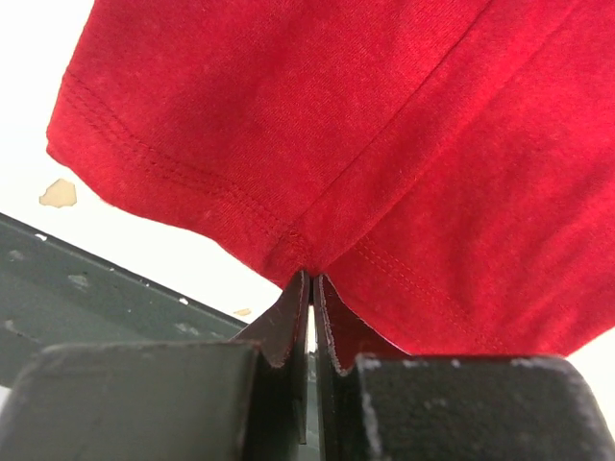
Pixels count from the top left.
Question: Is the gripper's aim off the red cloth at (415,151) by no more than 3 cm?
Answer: no

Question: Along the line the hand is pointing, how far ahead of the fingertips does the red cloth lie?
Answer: Still 2.2 cm.

